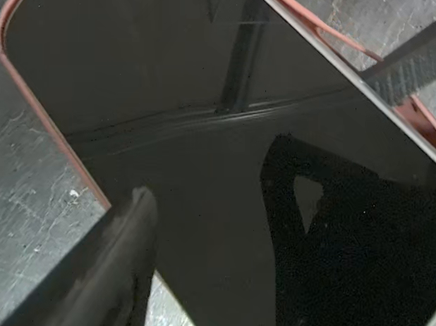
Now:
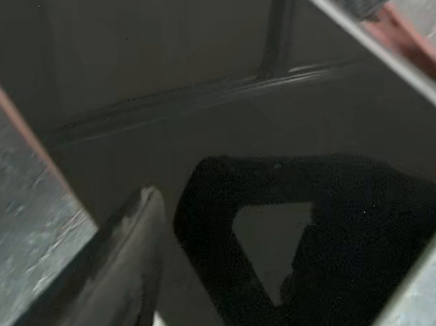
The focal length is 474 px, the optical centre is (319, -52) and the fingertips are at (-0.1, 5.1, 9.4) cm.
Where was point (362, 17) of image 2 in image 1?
[393, 103]
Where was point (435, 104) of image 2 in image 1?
out of view
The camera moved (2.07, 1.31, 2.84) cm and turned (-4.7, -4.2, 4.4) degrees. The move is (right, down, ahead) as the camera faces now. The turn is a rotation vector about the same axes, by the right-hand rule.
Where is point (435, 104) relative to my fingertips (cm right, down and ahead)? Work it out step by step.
Match in image 1: out of view, so can't triangulate
Depth ~ 9.3 cm
Right of the camera ~ 2.3 cm
Down from the camera ~ 2.9 cm
From the fingertips = (right, down, depth) - fingertips = (2.3, 2.9, 9.3) - (-0.1, 5.1, 9.4) = (2.4, -2.2, -0.1) cm
Between the fingers? no
